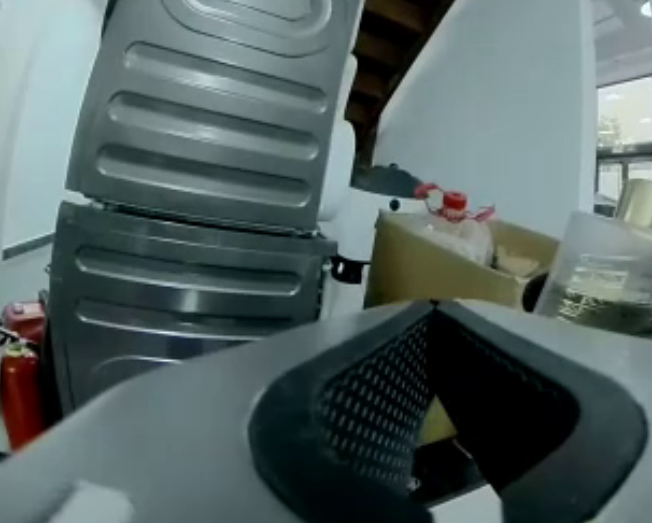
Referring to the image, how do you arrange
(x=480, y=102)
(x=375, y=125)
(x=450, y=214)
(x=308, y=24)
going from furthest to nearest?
1. (x=375, y=125)
2. (x=480, y=102)
3. (x=450, y=214)
4. (x=308, y=24)

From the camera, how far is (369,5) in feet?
4.412

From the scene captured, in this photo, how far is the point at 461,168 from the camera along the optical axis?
142.2 centimetres

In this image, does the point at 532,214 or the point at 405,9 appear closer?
the point at 532,214

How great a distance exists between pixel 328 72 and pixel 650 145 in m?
4.977

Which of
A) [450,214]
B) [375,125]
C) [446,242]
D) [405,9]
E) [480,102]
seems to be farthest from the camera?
[375,125]

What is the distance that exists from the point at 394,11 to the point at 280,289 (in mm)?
1608

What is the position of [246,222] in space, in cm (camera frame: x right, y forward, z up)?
(-14.7, 62.9, 6.7)

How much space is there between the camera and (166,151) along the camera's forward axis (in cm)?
56.5

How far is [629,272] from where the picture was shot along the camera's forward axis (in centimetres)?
8.7

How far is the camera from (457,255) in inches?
24.14

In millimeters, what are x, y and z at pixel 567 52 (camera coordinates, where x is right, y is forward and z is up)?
(842, 770, 719)

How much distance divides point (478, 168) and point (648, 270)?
1403 mm

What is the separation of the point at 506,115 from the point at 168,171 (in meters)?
1.234

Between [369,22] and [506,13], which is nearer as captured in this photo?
[506,13]

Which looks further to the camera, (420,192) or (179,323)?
(420,192)

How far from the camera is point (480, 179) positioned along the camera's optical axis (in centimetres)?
128.7

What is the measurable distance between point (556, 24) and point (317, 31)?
101.3 cm

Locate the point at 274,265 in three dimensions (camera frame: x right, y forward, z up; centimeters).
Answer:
(-9.7, 66.0, -0.9)

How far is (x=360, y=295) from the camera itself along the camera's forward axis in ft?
4.536

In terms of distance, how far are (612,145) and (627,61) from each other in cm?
143.1

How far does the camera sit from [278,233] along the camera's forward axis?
651mm

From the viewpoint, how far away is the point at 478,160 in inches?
51.13
